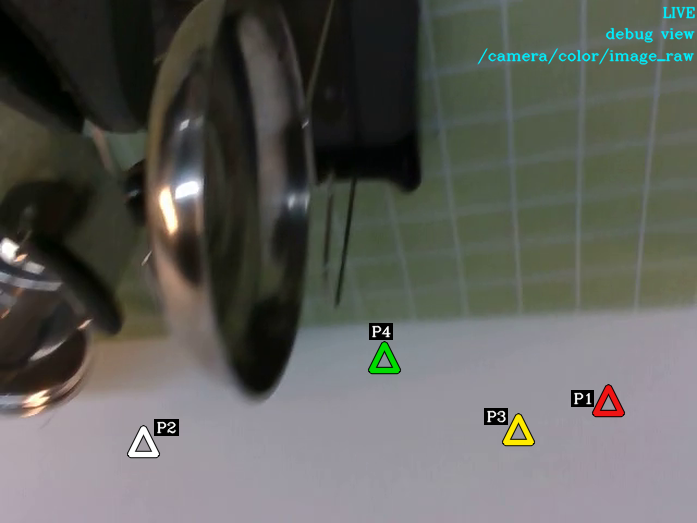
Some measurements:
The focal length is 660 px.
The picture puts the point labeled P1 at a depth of 544mm.
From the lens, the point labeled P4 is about 617mm away.
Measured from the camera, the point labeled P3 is 537mm away.
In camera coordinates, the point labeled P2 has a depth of 594mm.
